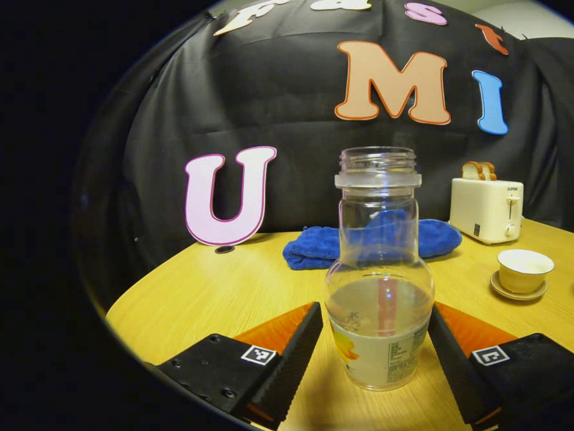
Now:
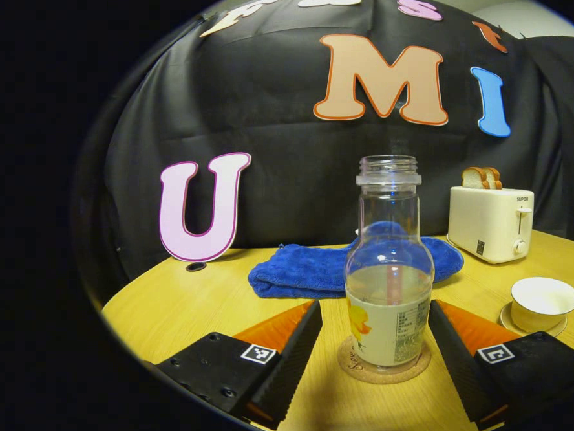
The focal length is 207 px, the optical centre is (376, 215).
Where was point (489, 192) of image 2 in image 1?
[485, 183]
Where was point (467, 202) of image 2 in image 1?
[465, 192]
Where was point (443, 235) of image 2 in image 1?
[445, 220]
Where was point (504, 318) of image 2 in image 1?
[494, 281]
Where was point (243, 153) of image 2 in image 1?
[269, 146]
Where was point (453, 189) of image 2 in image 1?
[454, 181]
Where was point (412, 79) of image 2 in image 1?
[419, 84]
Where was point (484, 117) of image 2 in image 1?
[483, 117]
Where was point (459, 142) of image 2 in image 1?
[460, 139]
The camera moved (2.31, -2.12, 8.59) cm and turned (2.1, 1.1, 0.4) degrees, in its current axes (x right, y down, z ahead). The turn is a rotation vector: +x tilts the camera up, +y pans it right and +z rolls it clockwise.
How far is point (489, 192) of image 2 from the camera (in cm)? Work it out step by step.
Same point in image 1: (485, 183)
Lens distortion: too large to triangulate
Depth ≈ 39.6 cm
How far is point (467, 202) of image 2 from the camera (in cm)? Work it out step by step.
Same point in image 1: (465, 192)
Lens distortion: too large to triangulate
Depth ≈ 48.9 cm
